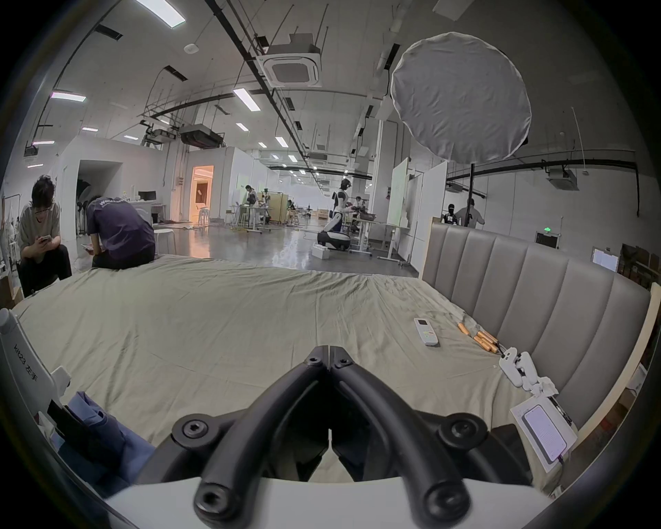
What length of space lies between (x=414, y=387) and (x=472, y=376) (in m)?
0.18

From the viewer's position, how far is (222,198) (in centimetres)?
614.9

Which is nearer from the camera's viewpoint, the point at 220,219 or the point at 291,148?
the point at 220,219

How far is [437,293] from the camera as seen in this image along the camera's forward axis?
2.825 feet

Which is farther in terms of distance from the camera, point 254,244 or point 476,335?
point 254,244

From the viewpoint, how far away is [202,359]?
0.34m

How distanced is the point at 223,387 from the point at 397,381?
0.35m

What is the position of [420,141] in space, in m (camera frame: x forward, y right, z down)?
(1.015, 0.577, -0.800)

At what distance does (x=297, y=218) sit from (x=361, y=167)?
317.5 cm

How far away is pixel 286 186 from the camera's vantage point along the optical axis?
696.4 cm

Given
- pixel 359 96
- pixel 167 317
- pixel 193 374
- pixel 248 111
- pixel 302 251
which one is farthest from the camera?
pixel 248 111

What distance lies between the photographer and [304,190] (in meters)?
6.94

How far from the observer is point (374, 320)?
0.61 m

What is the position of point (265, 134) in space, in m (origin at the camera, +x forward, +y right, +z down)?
(6.472, -2.647, -5.233)

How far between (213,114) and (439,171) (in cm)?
755.5

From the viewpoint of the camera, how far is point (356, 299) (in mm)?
756

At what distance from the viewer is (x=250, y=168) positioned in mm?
6938

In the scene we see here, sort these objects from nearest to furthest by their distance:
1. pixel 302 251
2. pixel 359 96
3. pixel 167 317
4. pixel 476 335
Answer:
pixel 167 317 < pixel 476 335 < pixel 302 251 < pixel 359 96

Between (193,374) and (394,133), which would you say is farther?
(394,133)

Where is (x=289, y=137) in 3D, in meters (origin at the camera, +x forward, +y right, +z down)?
(6.622, -1.642, -5.044)

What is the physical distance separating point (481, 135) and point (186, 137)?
7.84 metres

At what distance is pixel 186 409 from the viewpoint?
20.8 centimetres

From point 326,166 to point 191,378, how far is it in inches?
317.42
